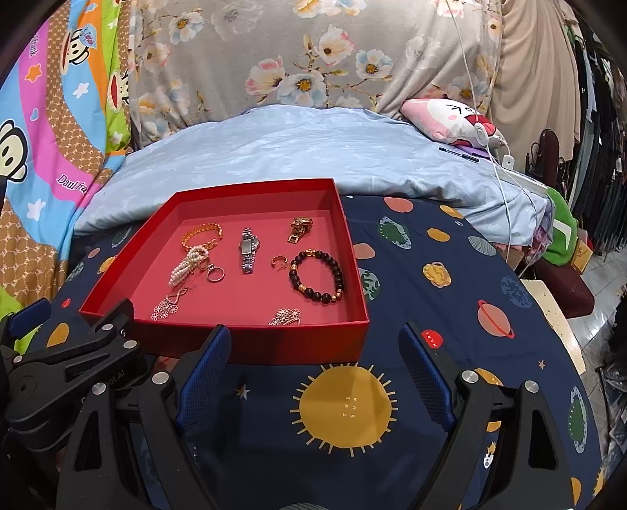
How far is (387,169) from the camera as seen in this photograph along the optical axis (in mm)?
406

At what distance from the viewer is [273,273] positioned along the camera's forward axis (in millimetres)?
245

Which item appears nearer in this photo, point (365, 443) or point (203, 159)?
point (365, 443)

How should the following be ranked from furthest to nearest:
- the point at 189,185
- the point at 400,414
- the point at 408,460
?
the point at 189,185 → the point at 400,414 → the point at 408,460

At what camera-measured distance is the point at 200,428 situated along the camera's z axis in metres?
0.124

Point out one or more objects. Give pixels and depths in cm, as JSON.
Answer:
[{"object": "navy sheet", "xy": [411, 283], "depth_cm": 23.0}]

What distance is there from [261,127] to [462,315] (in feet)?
2.894

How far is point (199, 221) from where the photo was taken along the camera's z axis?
0.332m

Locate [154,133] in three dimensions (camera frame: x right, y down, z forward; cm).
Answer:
(-77.3, -62.8, 86.1)

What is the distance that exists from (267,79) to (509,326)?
1138 mm

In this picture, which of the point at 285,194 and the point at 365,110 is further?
the point at 365,110

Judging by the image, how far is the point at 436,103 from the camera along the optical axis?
74.5 centimetres

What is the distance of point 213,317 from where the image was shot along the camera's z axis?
20.0 centimetres

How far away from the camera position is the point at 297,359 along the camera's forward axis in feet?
0.524

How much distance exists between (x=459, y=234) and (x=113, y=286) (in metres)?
0.435

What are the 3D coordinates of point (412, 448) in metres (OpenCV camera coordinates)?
(0.063, 0.118, 0.113)

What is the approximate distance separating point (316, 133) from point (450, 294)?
0.661 metres

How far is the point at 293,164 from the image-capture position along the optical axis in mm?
426
